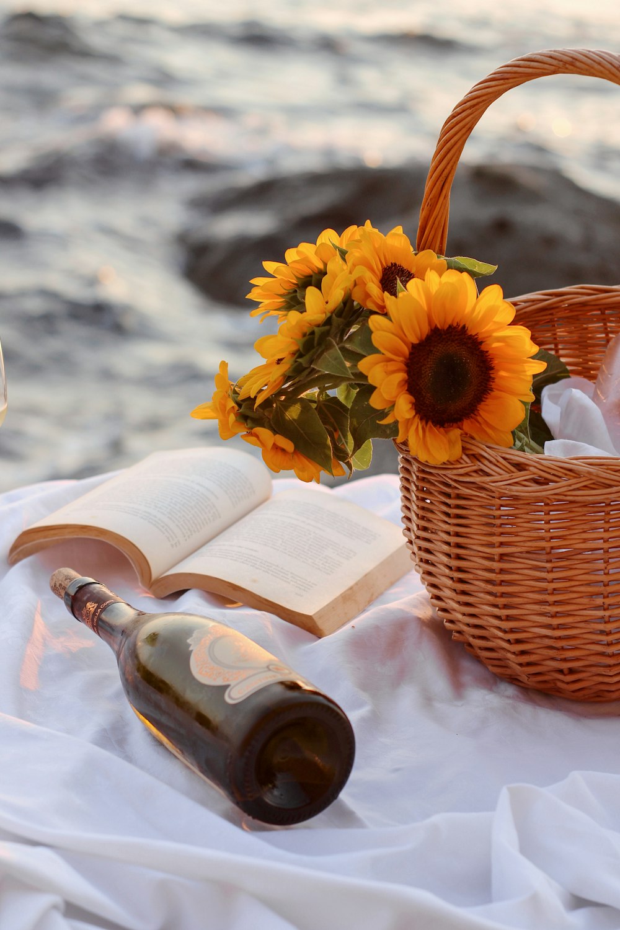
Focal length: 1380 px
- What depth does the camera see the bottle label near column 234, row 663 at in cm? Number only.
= 76.9
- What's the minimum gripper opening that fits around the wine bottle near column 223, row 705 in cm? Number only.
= 7.6
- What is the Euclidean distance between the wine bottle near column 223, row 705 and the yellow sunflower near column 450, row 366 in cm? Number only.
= 23.6
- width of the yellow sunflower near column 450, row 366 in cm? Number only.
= 10.8
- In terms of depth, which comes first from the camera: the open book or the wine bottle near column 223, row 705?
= wine bottle
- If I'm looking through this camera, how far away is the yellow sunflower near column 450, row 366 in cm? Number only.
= 80.6
